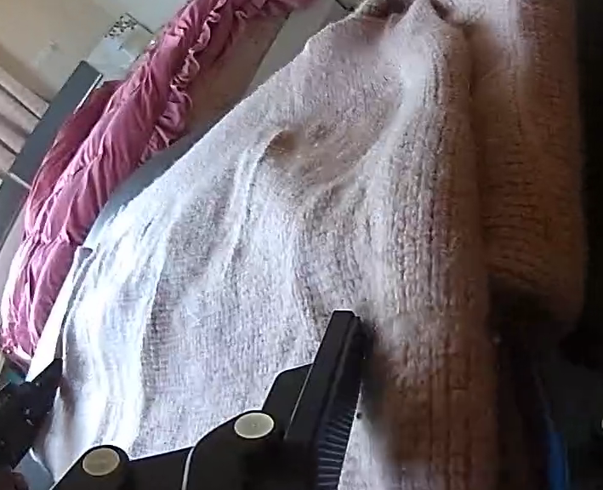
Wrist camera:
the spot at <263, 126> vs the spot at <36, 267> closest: The spot at <263, 126>.
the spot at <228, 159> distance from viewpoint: 227 mm.
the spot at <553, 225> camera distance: 94 mm.
